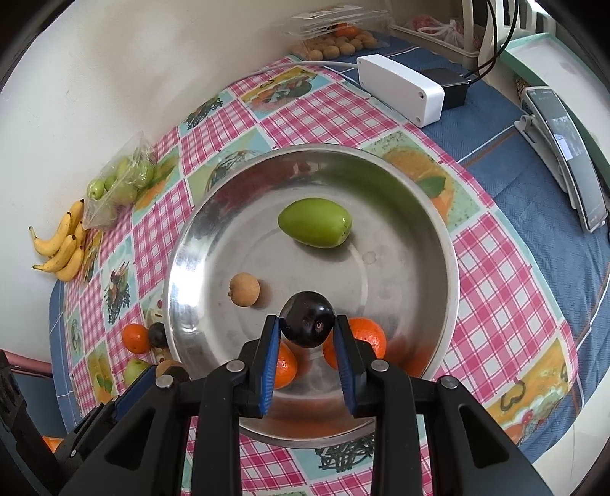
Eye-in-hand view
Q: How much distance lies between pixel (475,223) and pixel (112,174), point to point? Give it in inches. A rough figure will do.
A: Looks like 23 inches.
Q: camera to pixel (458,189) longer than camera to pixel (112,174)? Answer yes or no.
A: no
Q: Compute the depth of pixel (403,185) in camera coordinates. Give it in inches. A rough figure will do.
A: About 6 inches.
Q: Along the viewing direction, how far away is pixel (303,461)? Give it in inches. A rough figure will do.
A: Roughly 6 inches.
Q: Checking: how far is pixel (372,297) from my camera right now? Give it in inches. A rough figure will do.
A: It's roughly 7 inches from the lens.
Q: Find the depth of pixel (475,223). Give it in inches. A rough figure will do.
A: Close to 6 inches.
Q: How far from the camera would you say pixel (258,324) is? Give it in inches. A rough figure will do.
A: I'd say 7 inches.
